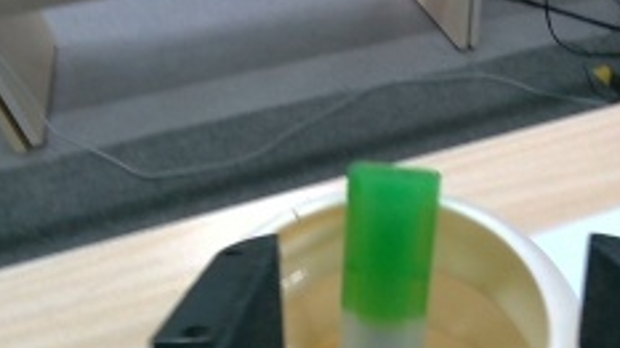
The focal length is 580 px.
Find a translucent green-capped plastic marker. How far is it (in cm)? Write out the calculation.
Location: (392, 192)
Edge pixels: (345, 319), (424, 323)
Size in the image = √((424 - 345)² + (323 - 319)²) = 79 px
Physical size ≈ 2.2 cm
Depth = focal length · physical size / size in the image = 580 · 2.2 / 79 = 16.2 cm
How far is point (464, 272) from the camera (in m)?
0.169
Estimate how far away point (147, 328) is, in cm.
28.6
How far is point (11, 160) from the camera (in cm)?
144.3
